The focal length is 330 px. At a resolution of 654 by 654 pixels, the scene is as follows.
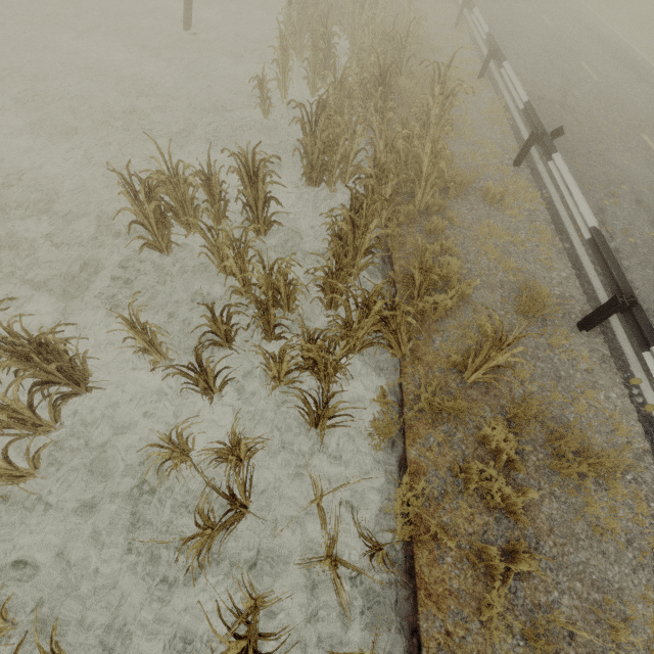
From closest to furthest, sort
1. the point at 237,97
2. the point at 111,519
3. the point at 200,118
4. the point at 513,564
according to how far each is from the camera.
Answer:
the point at 513,564
the point at 111,519
the point at 200,118
the point at 237,97

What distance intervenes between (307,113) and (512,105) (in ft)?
24.9

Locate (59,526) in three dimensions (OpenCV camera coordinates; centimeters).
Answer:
(-334, 249, 408)

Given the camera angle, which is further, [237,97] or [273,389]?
[237,97]

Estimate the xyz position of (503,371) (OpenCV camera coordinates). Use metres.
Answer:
(2.84, 0.72, 5.27)

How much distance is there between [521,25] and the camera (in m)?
14.0

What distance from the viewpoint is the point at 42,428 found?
3934 millimetres

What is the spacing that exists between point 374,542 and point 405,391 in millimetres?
2094

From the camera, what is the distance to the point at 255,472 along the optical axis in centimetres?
457

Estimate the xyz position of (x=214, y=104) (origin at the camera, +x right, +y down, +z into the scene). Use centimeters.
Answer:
(-326, -642, 945)

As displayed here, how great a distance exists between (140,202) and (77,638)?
5642 millimetres

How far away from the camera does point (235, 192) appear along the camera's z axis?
24.7 ft

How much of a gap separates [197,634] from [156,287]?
16.7ft

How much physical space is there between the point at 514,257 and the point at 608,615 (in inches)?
222

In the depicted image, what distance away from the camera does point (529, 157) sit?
339 inches

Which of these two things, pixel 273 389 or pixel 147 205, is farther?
pixel 147 205

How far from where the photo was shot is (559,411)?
5.00 metres

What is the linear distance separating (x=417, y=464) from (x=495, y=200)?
20.3ft

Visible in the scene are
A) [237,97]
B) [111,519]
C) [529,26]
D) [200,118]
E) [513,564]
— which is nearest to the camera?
[513,564]

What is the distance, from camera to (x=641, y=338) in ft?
16.5

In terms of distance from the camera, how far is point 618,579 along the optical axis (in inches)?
154

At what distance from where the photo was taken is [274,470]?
4605 mm

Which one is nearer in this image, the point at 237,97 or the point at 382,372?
the point at 382,372
